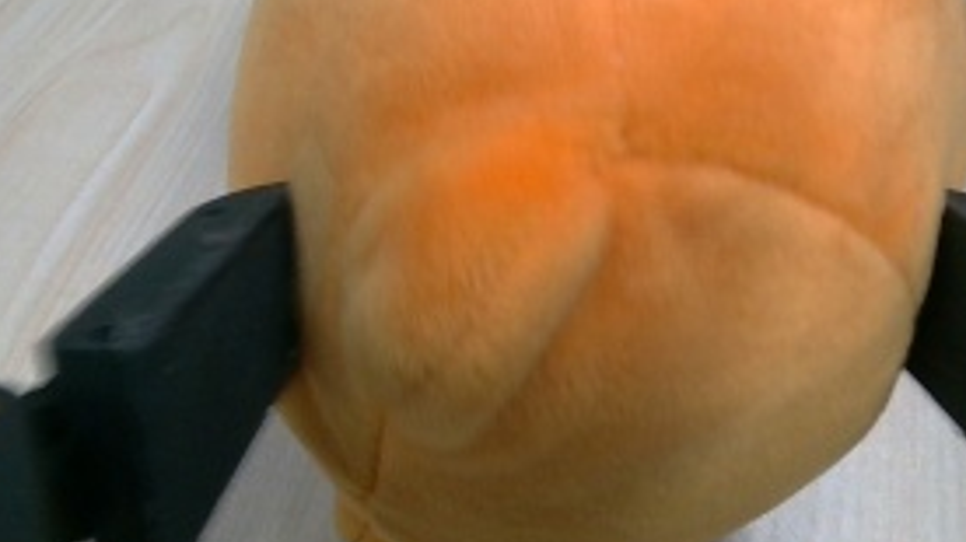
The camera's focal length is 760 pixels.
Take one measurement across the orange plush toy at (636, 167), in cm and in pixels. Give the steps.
Actual size ≈ 8.5 cm
Edges: (232, 167), (964, 167)
Size in the image = 964 - 232 = 732 px
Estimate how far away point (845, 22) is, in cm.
6.9
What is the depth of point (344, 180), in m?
0.07
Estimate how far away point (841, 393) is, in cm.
7.4
